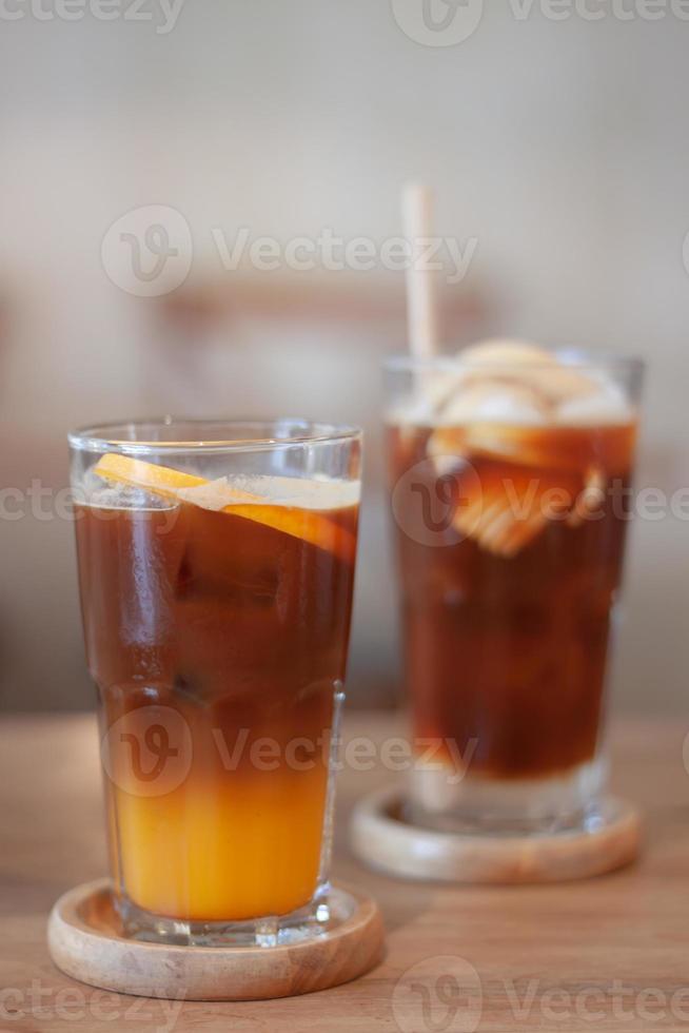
Measure the width of the iced coffee glass at 217,664 from the image. [inches] Round it. Return JSON.
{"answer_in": 3}
In actual size, not how it looks in the picture, is the iced coffee glass at 217,664 or the orange slice bigger? Return JSON.
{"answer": "iced coffee glass"}
So which is further, the orange slice or the paper straw? Return JSON.
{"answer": "paper straw"}
Determine the length of the round wooden coaster at 209,965. [inches] Round it. Return JSON.
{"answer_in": 3}
How far is the iced coffee glass at 217,664 from me, looking through this camera in inches? Round it. Return JSON.
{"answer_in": 22}
